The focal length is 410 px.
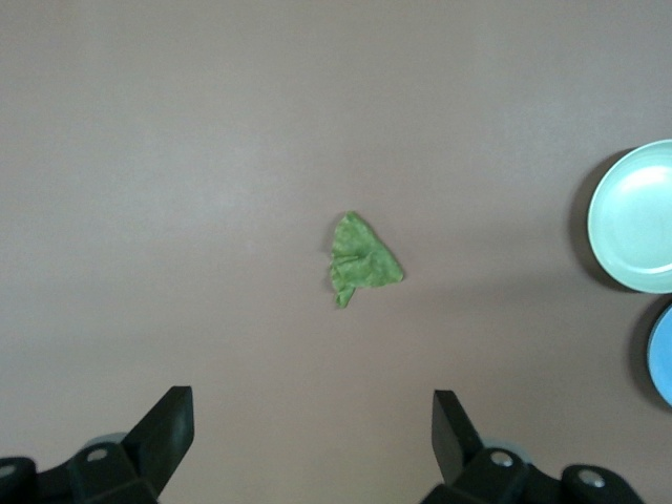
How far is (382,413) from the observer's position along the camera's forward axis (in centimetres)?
59.3

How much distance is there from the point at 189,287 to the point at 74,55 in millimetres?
348

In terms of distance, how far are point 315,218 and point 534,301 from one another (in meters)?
0.326

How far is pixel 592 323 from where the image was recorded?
56.6 cm

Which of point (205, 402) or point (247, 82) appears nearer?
point (247, 82)

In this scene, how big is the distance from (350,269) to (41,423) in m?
0.527

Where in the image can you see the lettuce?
(359,264)

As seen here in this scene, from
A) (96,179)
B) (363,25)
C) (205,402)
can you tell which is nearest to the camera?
(363,25)

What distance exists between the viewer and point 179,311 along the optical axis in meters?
0.583

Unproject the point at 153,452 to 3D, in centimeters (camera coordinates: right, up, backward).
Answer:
(-5.5, -5.8, -12.0)

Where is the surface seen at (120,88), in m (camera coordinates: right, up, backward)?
(-0.296, 0.227, -0.546)

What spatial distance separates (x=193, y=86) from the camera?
542mm

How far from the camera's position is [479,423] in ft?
1.935

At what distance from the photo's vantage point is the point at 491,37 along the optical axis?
523 mm

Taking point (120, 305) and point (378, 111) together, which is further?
point (120, 305)

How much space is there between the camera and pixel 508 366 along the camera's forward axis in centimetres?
57.8

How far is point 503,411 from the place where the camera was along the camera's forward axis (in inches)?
23.08

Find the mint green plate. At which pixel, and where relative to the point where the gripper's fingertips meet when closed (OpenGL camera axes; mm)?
(635, 215), offset (403, 116, -369)

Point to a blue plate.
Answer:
[664, 352]

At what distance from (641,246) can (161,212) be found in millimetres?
652
